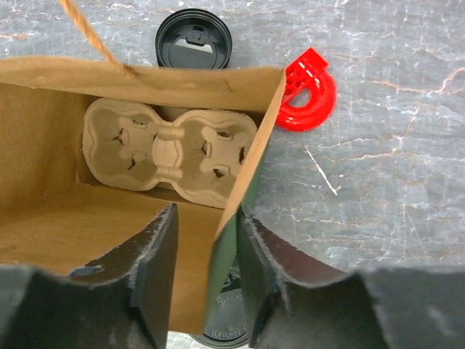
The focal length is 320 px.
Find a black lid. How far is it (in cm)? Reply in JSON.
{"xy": [192, 35], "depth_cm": 38.9}
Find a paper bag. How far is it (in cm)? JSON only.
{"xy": [6, 203], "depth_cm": 24.9}
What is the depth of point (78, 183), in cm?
33.5
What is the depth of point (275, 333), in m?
0.067
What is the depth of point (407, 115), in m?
0.376
